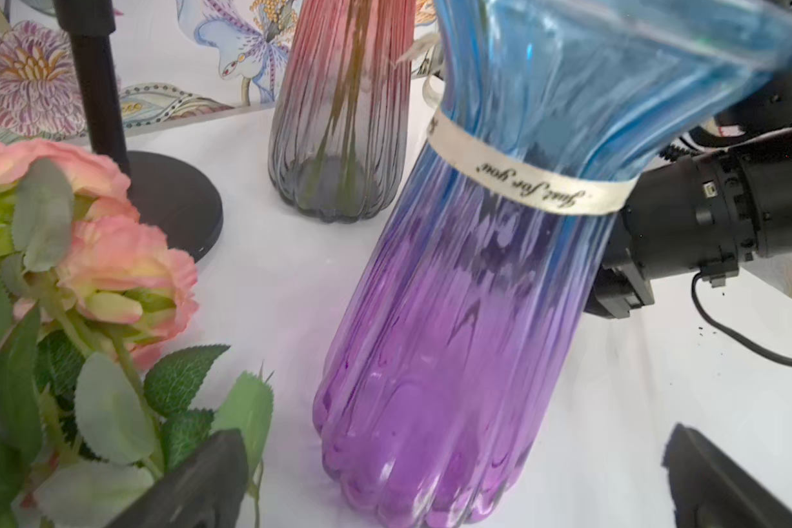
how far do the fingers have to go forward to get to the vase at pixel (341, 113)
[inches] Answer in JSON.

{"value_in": 8.8}

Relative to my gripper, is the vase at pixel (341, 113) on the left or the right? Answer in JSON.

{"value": "left"}

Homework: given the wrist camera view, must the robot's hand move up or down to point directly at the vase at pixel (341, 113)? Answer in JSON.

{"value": "up"}

